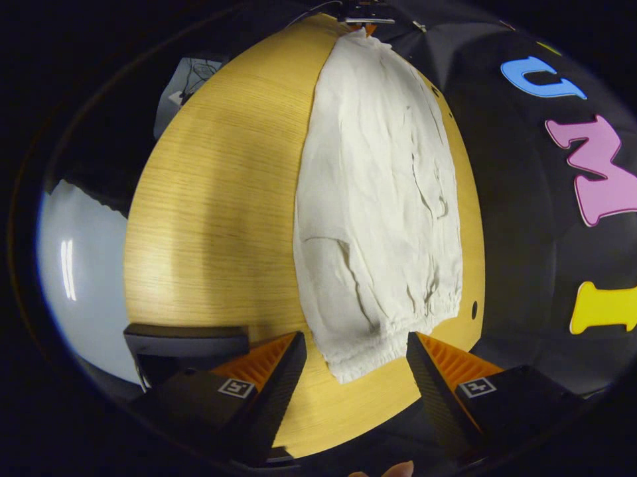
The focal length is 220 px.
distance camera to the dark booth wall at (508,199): 44.1cm.
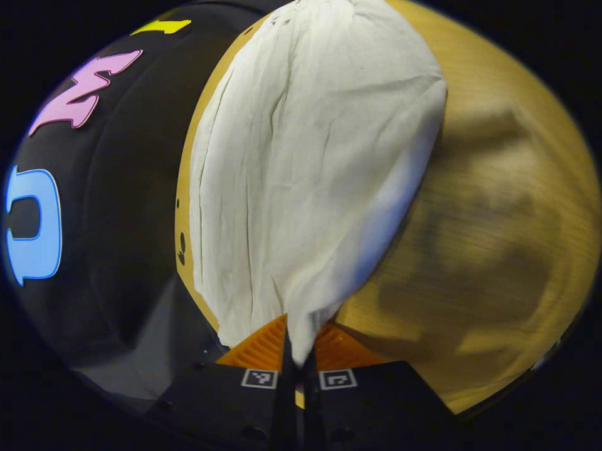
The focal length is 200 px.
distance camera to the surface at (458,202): 7.4cm.
